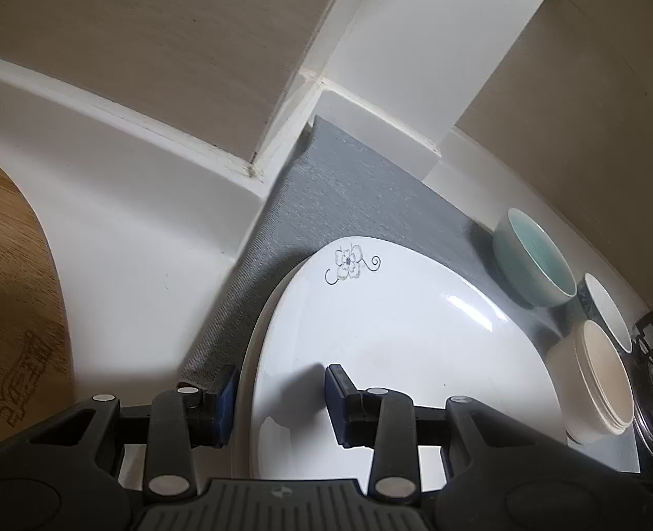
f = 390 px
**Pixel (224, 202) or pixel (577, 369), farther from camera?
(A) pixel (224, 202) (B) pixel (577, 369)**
(B) pixel (577, 369)

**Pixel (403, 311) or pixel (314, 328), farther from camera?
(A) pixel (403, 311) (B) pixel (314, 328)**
(A) pixel (403, 311)

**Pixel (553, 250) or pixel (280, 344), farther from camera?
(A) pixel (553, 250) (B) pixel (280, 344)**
(A) pixel (553, 250)

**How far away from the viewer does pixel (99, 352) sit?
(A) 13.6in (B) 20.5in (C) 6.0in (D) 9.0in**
(C) 6.0in

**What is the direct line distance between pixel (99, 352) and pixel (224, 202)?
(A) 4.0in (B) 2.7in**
(A) 4.0in

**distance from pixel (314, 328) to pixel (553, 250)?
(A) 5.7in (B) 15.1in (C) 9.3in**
(B) 15.1in

